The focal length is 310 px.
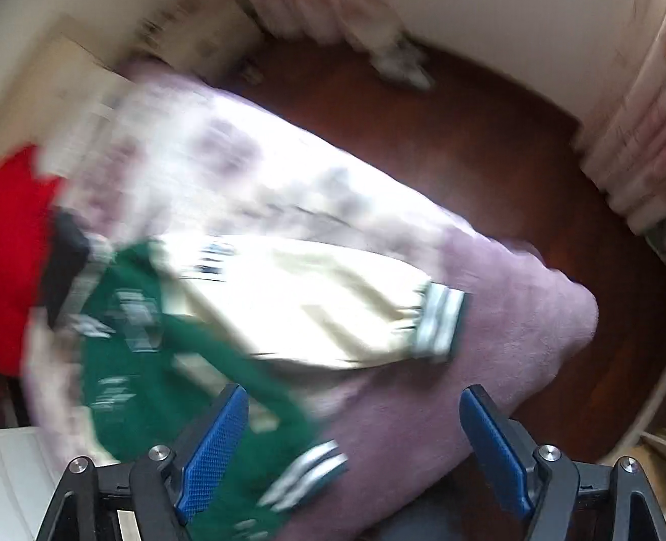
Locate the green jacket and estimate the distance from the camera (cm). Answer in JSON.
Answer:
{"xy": [153, 366], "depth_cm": 47.0}

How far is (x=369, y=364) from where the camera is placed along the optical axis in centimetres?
39.2

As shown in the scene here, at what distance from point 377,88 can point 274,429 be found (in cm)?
126.8

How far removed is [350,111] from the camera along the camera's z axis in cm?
114.9

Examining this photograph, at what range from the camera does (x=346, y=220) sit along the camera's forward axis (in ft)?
1.57

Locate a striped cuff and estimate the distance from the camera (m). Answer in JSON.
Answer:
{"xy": [437, 321], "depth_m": 0.365}

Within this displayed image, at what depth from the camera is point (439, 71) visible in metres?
1.07

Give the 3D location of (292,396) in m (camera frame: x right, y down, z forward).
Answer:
(-0.059, 0.175, 0.412)

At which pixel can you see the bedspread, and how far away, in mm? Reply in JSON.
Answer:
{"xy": [275, 163], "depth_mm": 572}

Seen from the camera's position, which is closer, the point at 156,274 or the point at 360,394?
the point at 360,394

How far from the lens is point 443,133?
3.285ft

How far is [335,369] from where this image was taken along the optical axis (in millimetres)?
410

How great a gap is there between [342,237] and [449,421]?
12.12 inches

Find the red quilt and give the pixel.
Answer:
[6, 254]

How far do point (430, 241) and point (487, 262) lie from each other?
0.288ft

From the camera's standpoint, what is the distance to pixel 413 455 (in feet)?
1.21

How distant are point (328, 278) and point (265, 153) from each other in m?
0.31

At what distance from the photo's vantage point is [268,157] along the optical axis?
1.912ft

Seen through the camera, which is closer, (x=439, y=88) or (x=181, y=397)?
(x=181, y=397)

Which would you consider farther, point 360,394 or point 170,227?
point 170,227

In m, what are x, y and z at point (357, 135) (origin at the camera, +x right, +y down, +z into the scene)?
(0.085, -0.512, 1.102)
